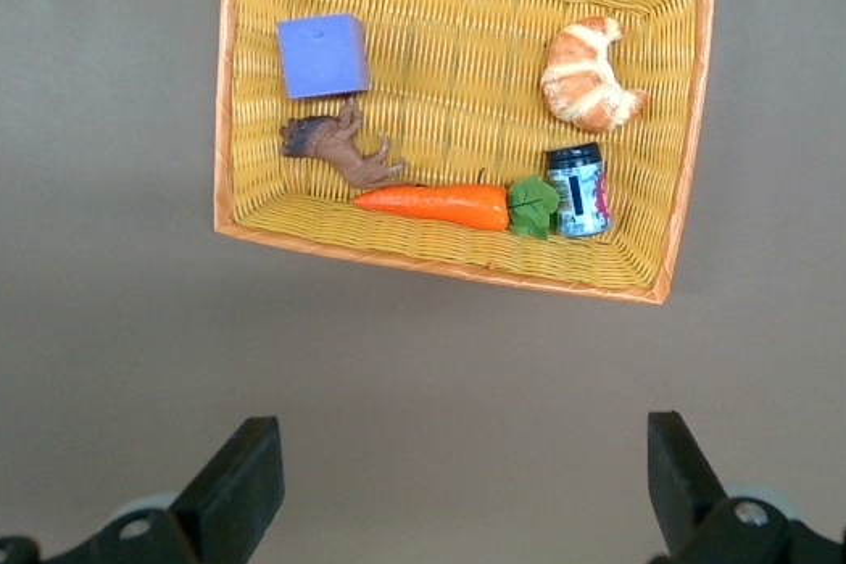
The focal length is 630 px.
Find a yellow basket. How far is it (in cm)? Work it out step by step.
Location: (463, 0)
Edge pixels: (220, 60), (696, 135)
Apparent size = √((696 − 220)² + (135 − 60)²) = 482 px
Physical size ≈ 38.6 cm
Depth = focal length × physical size ÷ apparent size = 630 × 38.6 ÷ 482 = 50.5 cm
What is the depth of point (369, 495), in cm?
61.3
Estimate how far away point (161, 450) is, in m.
0.609
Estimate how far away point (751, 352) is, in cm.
59.4
